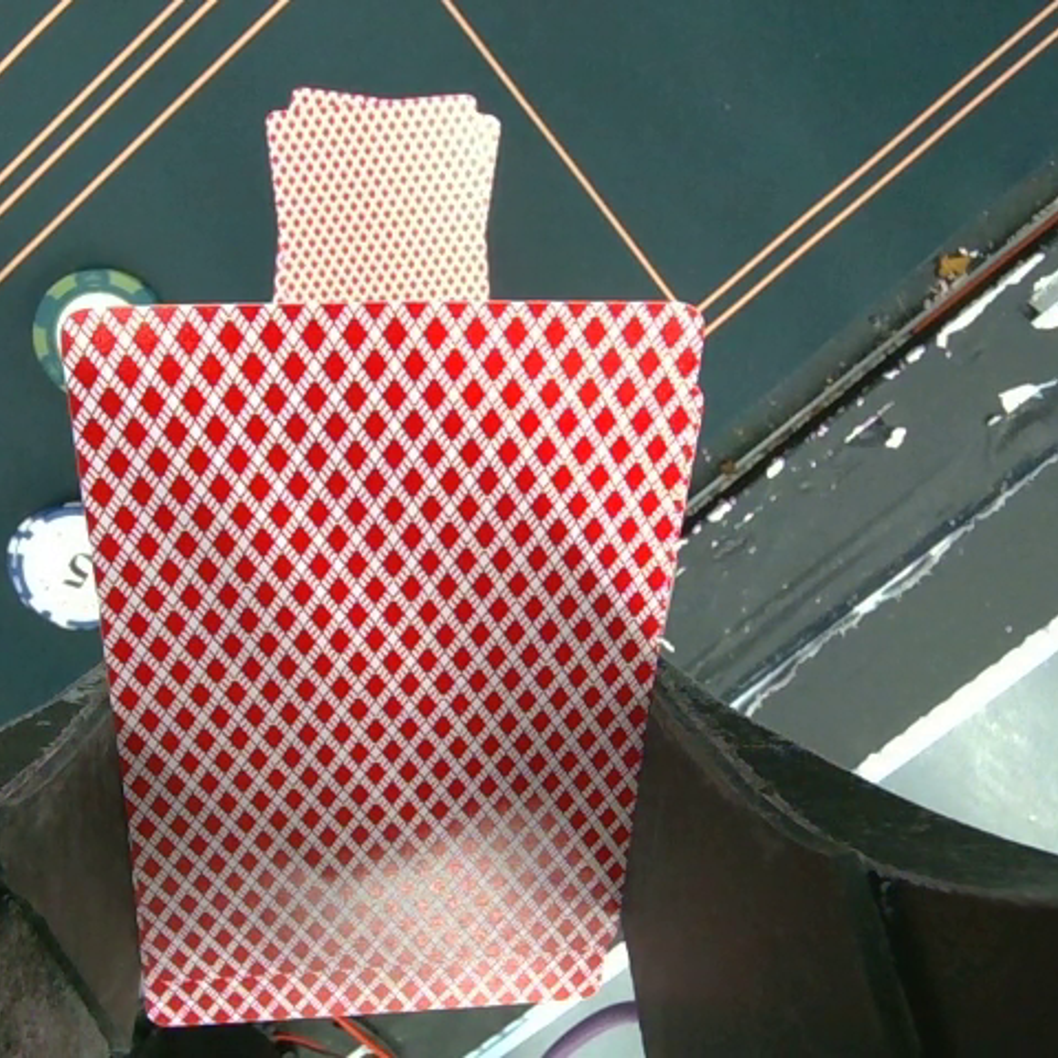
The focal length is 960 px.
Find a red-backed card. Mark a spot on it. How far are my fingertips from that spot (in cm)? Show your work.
Where the fingertips would meet: pixel (392, 650), depth ≈ 14.9 cm
Red-backed card: pixel (386, 474), depth ≈ 9.9 cm
Forward = object depth − fingertip depth = 9.9 − 14.9 = -5.0 cm
Right of the fingertips ≈ 0.0 cm
Down from the fingertips ≈ -2.4 cm
Total distance = √(forward² + right² + down²) = √((-5.0)² + 0.0² + (-2.4)²) = 5.5 cm
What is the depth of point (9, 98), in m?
0.274
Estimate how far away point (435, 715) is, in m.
0.110
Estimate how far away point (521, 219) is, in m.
0.293
